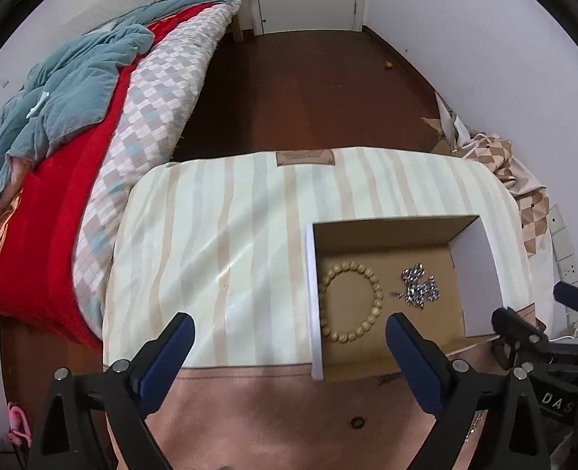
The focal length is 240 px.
**Question:** Give an estimate of the distance between the spot at pixel x=239, y=125 and the spot at pixel x=460, y=165. (in centimetres)
**Answer:** 95.7cm

**Question:** Where along the depth axis is the spot at pixel x=210, y=410, counting from the camera, in centimetres?
**Answer:** 19.0cm

**Question:** Kindly provide the distance between the spot at pixel x=441, y=237 and the spot at pixel x=292, y=444. (in centimetres)
**Answer:** 27.1cm

